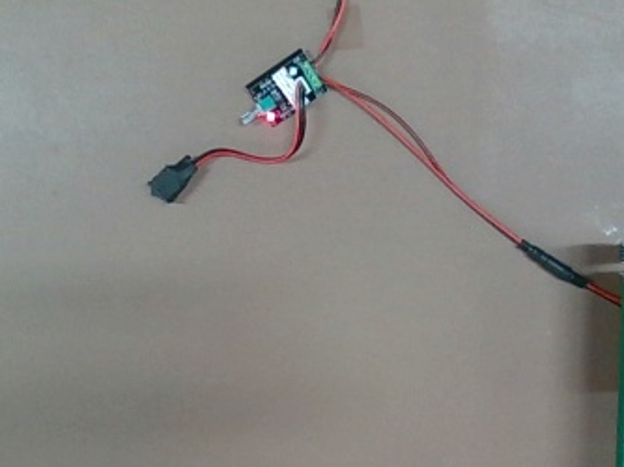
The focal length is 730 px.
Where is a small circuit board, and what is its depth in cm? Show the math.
Pixel: (292, 79)
Opposite edges: (241, 118), (314, 69)
Span in pixels = √((314 - 241)² + (118 - 69)²) = 88 px
Actual span ≈ 6.4 cm
Distance = focal length · actual span / span in pixels = 730 · 6.4 / 88 = 53.1 cm
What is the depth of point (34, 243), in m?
0.559
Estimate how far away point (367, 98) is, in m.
0.530
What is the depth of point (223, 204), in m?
0.549
